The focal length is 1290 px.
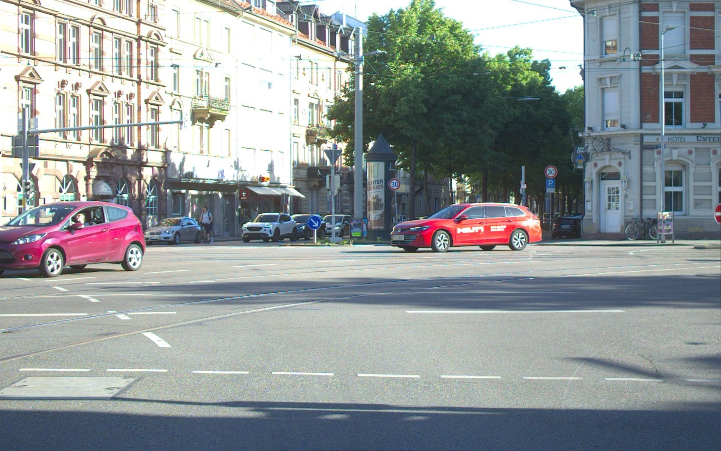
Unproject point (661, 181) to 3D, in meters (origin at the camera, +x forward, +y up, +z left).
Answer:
(57.51, 1.75, -13.57)

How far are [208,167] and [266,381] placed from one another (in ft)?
226

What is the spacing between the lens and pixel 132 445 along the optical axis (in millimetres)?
7831

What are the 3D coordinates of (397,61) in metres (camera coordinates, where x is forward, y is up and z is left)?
(69.96, 8.60, -2.16)

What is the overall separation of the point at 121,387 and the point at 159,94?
6555 cm

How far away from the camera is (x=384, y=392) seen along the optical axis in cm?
1000

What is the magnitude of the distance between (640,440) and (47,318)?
9427 mm

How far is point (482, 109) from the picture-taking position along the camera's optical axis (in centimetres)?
6922

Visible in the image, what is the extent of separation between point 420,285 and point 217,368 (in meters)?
11.2

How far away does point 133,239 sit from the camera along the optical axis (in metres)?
26.6

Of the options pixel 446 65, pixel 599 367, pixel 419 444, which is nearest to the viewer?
pixel 419 444

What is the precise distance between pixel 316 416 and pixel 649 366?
13.8 feet

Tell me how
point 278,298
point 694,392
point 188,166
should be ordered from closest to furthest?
point 694,392, point 278,298, point 188,166

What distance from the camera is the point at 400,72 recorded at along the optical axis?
6754cm

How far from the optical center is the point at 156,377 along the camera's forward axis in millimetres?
10666

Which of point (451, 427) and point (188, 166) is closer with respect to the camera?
point (451, 427)

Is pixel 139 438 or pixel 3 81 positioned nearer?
pixel 139 438

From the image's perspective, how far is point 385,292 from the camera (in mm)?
20187

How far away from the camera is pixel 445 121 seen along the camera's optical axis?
6923 centimetres

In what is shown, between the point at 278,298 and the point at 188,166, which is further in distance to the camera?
the point at 188,166

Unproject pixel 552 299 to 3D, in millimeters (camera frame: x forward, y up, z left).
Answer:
(19224, -1163, -2911)

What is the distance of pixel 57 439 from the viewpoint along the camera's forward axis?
7842 millimetres

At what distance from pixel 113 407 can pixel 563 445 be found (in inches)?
121
